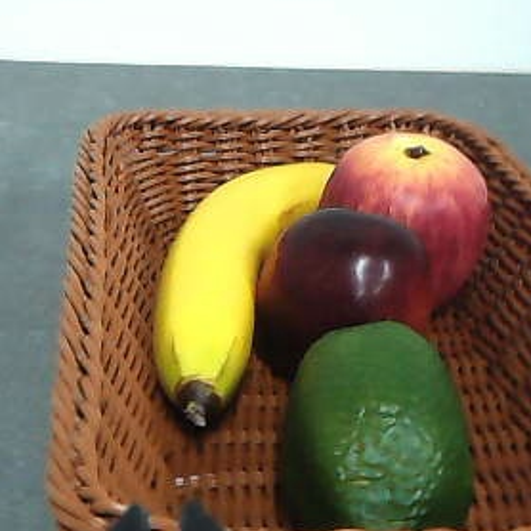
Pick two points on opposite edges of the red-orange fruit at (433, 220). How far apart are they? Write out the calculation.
Real span ≈ 6.9 cm
Endpoints: (357, 143), (476, 265)
Span in pixels = √((476 - 357)² + (265 - 143)²) = 170 px
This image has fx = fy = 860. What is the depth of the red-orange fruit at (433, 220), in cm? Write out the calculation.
Distance from the camera = focal length × real span / span in pixels = 860 × 6.9 / 170 = 34.9 cm
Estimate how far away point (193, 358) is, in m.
0.29
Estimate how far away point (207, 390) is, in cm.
28.1
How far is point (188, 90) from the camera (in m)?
0.67
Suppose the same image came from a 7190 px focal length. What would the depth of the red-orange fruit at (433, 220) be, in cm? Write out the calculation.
Distance from the camera = focal length × real span / span in pixels = 7190 × 6.9 / 170 = 291.8 cm
